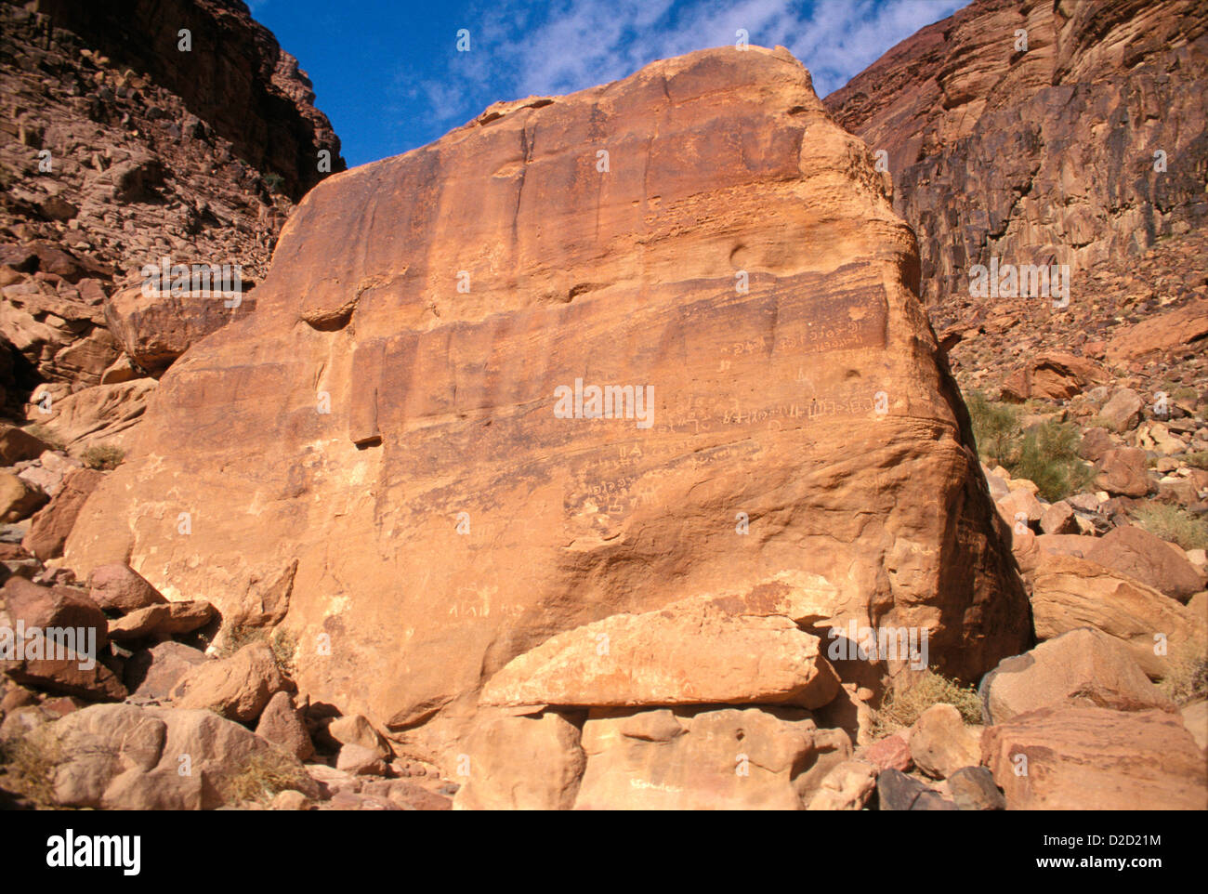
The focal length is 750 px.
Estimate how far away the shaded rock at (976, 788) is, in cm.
484.8
